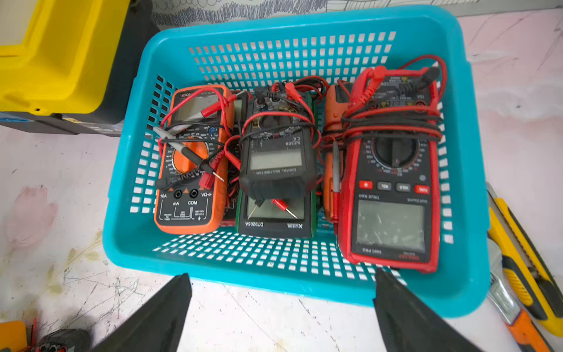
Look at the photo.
which one is more distant point [398, 327] or point [320, 74]
a. point [320, 74] b. point [398, 327]
a
Can you estimate how far point [65, 118] is from point [82, 96]?
a. 55 millimetres b. 105 millimetres
b
Using depth, how far is point [398, 327] from point [320, 74]?
a. 266 millimetres b. 445 millimetres
a
Tell me the distance between the camera and point [82, 96].
a. 712 millimetres b. 373 millimetres c. 1358 millimetres d. 195 millimetres
d
What's the range from the camera to point [67, 127]?
a. 328 millimetres b. 218 millimetres
a
Does point [396, 323] appear deeper in the image than point [65, 118]?
a. No b. Yes
a
Give the 3D distance separating point [396, 323] and point [322, 227].
a. 363 millimetres b. 196 millimetres
b
Depth estimate for point [322, 227], please.
a. 134 millimetres b. 67 millimetres c. 272 millimetres
c
